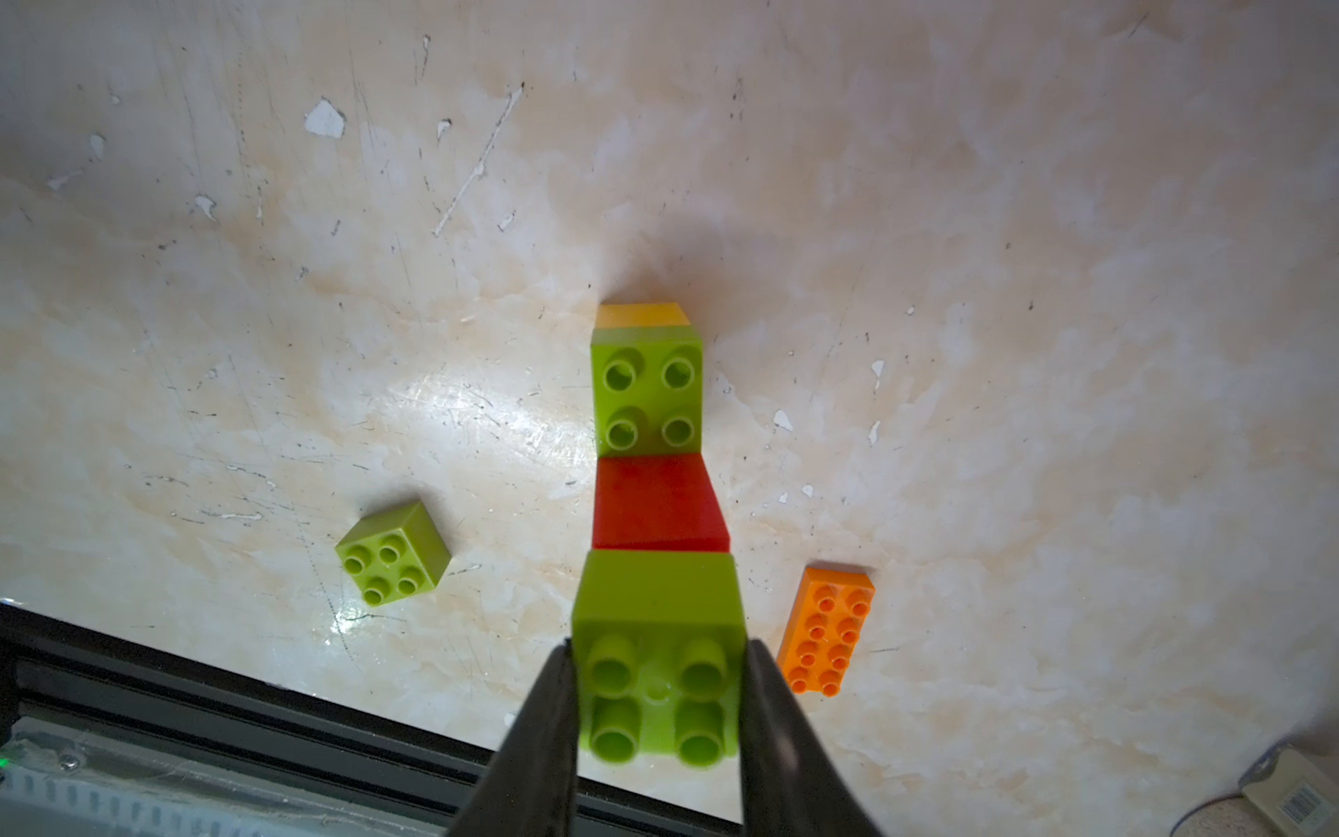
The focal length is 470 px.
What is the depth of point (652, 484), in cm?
12.5
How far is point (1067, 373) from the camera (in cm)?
19.7
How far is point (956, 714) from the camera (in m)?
0.264
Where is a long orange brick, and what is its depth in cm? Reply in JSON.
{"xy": [824, 629], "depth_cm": 22.3}
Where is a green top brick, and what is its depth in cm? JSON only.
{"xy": [657, 601], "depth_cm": 8.8}
